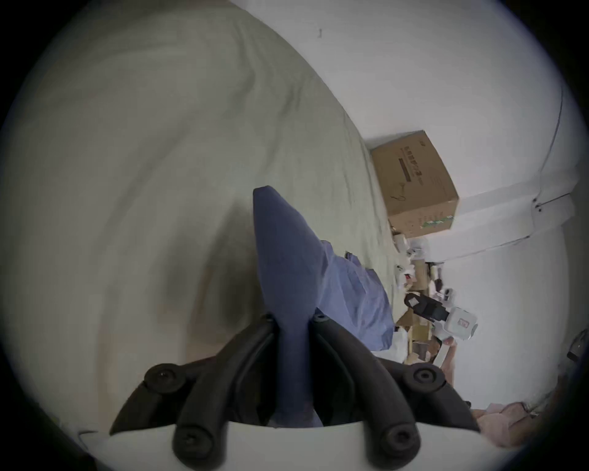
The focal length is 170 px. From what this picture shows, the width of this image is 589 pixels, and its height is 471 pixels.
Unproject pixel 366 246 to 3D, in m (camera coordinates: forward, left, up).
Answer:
(0.435, -0.187, -0.027)

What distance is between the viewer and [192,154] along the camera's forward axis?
12.0cm

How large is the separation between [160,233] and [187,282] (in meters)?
0.038

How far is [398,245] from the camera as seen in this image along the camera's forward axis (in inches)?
45.59

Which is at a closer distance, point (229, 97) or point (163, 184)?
point (163, 184)

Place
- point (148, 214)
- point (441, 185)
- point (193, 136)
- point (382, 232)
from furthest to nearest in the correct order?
1. point (441, 185)
2. point (382, 232)
3. point (193, 136)
4. point (148, 214)

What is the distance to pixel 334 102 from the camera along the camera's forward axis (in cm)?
69.0

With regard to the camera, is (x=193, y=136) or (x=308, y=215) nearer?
(x=193, y=136)

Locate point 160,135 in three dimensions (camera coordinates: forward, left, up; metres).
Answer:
(0.097, 0.108, 0.081)

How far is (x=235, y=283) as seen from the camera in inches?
5.23

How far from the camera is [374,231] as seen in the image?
54.3 cm

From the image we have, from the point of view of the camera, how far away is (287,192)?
0.214 metres

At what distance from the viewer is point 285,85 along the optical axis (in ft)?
0.965

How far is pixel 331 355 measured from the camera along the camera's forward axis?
62 mm

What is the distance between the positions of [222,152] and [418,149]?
1334 mm

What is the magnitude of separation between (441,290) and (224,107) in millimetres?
3221

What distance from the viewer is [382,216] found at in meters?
0.779

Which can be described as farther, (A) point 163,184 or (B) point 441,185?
(B) point 441,185

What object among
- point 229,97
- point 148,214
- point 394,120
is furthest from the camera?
point 394,120

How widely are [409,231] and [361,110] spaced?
0.946 m

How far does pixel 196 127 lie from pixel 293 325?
17.9 cm

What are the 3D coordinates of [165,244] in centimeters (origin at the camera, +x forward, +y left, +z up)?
(9.6, 8.6, -0.5)

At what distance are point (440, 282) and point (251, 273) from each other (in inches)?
123.16
